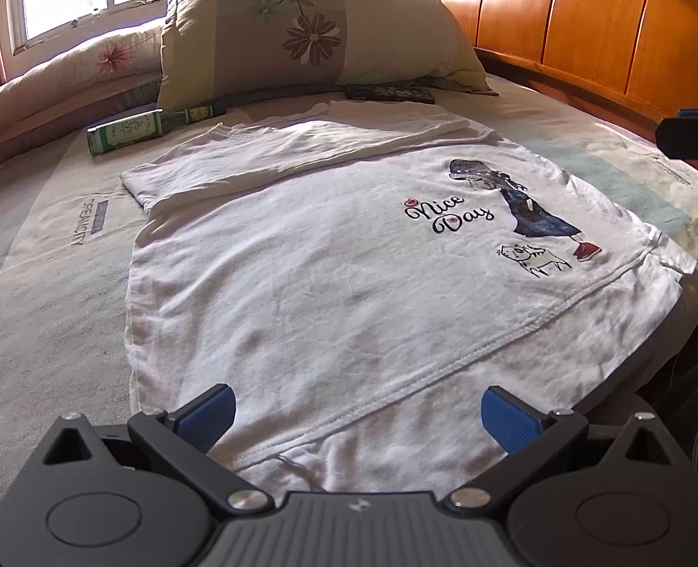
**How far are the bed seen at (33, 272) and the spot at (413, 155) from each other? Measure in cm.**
The distance is about 42.3 cm.

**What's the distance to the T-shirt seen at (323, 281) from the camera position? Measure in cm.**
Its depth is about 24.8 cm.

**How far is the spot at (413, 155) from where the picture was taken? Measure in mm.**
Roughly 409 mm from the viewpoint.

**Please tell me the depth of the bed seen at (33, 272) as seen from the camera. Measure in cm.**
Estimated at 27.1 cm.

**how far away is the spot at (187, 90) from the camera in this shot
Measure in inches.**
That's 22.2 in.

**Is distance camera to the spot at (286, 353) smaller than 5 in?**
no

